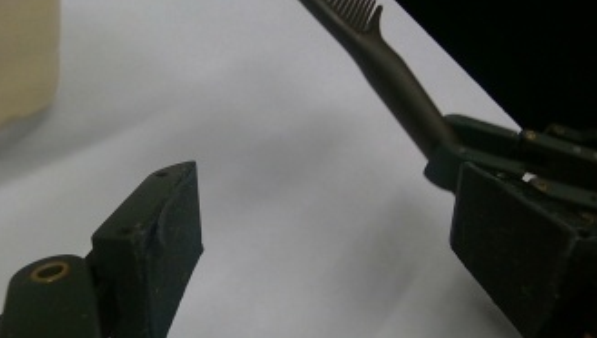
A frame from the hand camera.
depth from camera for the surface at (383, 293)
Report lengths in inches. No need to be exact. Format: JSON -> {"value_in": 10}
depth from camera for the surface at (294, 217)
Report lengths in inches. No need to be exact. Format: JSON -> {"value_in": 10}
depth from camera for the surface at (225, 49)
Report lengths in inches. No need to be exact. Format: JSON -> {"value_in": 12}
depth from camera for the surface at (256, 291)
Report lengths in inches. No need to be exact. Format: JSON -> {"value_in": 8}
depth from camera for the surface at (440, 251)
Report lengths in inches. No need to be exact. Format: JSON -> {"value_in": 12}
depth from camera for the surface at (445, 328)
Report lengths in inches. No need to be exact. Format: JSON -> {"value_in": 10}
